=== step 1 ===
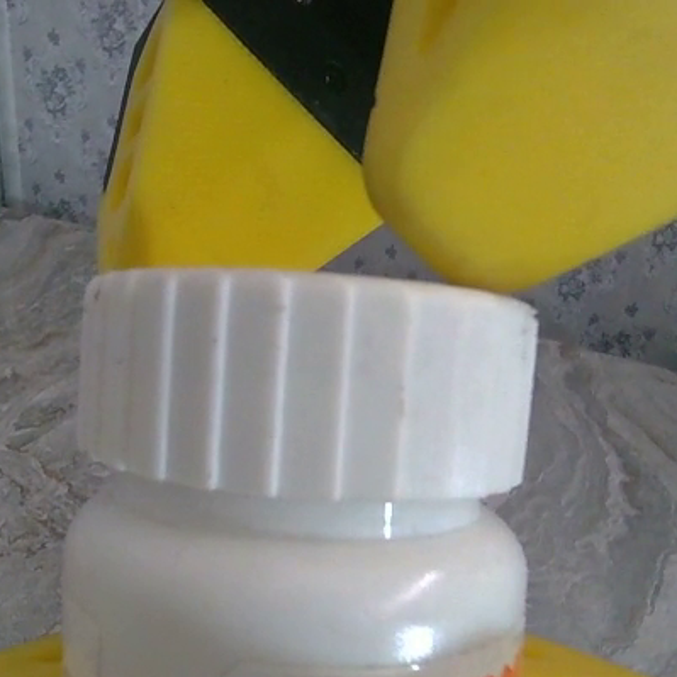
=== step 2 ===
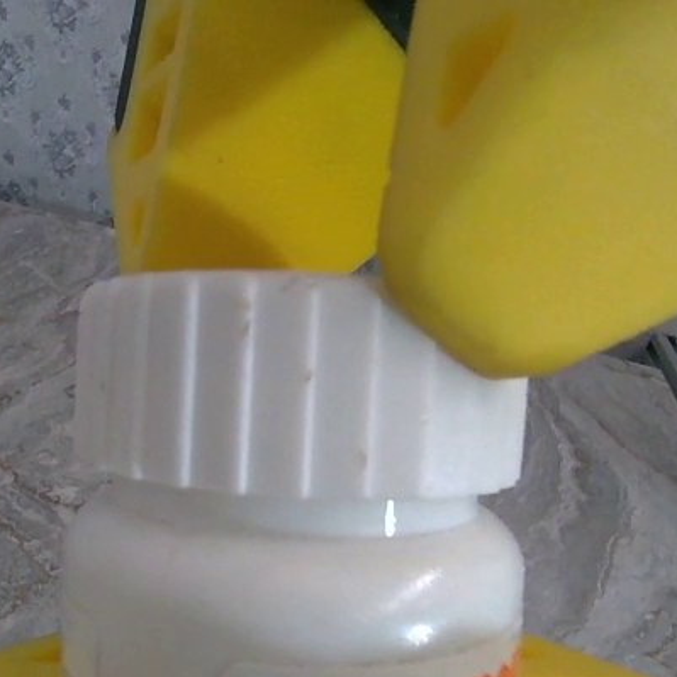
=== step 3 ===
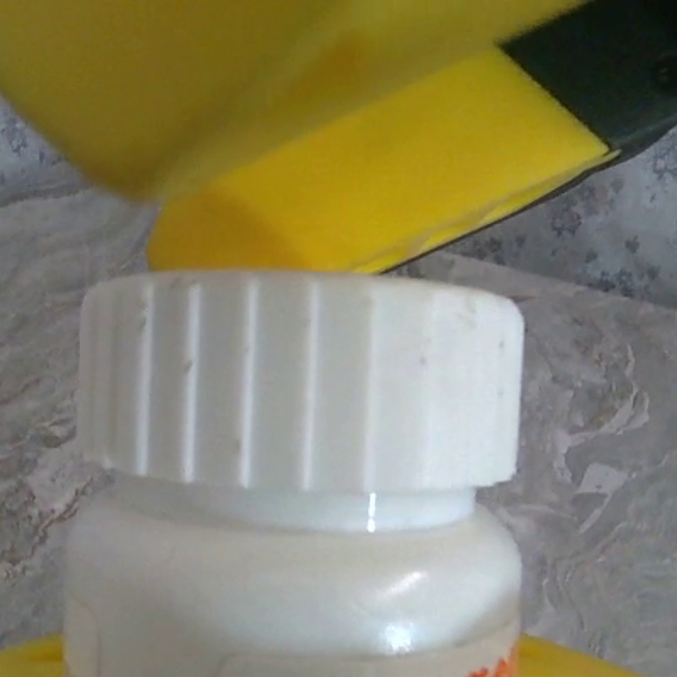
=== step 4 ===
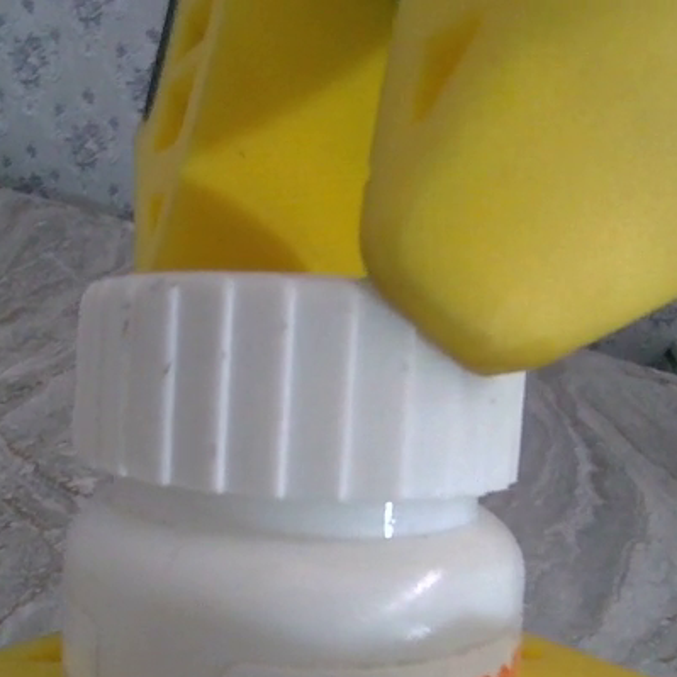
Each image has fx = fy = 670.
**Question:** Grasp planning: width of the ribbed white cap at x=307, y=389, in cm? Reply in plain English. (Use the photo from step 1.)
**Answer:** A grasp on the ribbed white cap at x=307, y=389 requires a jaw opening of about 1.5 centimetres.

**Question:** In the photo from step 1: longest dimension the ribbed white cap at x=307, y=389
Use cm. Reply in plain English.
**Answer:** Physically, the ribbed white cap at x=307, y=389 is about 3.8 centimetres in length.

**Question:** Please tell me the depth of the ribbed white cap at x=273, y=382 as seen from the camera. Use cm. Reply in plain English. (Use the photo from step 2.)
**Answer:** The ribbed white cap at x=273, y=382 sits 4.5 centimetres from the camera.

